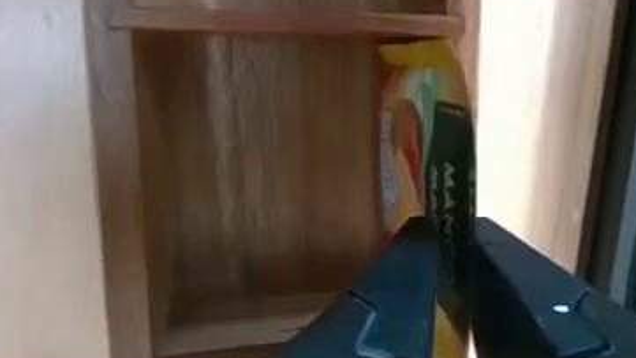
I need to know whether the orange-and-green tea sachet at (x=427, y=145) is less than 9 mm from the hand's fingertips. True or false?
false
